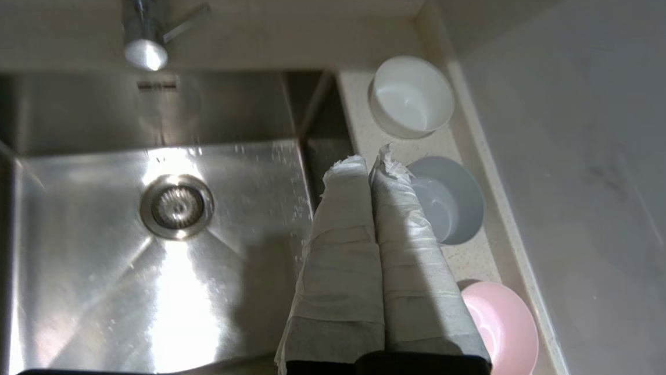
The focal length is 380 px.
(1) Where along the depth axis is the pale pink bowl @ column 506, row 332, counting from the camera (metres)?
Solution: approx. 0.472 metres
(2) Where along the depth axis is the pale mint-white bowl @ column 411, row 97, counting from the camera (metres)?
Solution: approx. 0.560 metres
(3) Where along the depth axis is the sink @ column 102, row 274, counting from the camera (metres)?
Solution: approx. 0.582 metres
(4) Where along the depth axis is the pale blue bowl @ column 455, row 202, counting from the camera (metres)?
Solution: approx. 0.531 metres
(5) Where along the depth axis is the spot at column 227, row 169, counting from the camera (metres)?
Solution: approx. 0.697 metres
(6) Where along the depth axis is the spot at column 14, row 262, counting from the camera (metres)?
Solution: approx. 0.554 metres
